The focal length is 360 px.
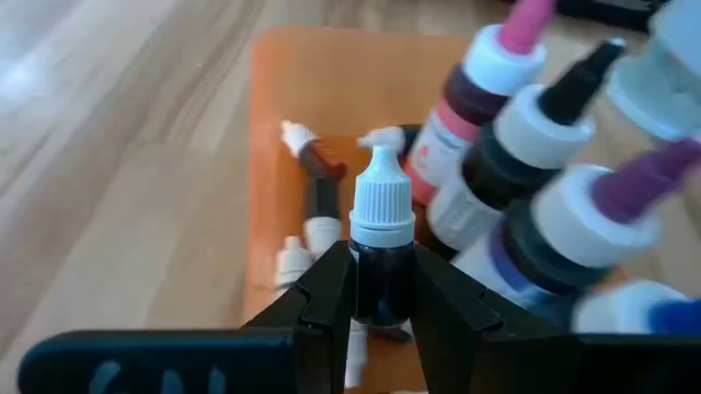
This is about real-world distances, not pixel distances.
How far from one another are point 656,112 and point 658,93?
0.02m

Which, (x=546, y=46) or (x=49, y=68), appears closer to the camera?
(x=49, y=68)

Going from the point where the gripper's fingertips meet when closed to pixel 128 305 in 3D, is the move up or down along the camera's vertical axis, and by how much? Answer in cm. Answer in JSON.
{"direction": "down", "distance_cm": 2.7}

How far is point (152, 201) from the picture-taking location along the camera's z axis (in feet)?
0.60

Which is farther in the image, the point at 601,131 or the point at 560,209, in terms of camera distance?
the point at 601,131

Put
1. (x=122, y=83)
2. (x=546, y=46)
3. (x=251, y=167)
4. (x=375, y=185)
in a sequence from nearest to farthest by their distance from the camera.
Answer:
(x=375, y=185), (x=251, y=167), (x=122, y=83), (x=546, y=46)

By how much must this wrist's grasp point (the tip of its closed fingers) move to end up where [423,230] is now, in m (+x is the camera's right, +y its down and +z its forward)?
(0.027, -0.004, 0.077)

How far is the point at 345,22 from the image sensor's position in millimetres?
304

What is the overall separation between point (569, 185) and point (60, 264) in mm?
206

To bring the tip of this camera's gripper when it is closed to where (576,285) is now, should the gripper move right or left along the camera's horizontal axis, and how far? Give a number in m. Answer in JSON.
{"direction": "right", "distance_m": 0.058}

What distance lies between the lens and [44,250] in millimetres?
161

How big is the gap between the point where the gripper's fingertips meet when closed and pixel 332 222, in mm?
68

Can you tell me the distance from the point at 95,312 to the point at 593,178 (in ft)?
0.64

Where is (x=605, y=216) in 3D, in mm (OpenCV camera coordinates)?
(69, 4, 97)

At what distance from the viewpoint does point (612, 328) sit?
0.08 meters

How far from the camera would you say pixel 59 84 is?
0.22m

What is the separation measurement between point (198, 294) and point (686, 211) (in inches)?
12.35

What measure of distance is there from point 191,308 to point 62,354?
0.442ft

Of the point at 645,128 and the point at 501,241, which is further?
the point at 645,128

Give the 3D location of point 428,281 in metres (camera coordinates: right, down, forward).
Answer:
(0.017, 0.018, 0.080)

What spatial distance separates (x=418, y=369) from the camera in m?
0.16

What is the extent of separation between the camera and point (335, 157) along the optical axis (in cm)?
19.7

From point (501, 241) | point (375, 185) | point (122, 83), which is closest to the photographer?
point (375, 185)

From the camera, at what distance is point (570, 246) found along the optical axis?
103 mm

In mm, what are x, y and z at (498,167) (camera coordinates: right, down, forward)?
(53, -12, 129)

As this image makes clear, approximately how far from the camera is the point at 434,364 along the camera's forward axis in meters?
0.08
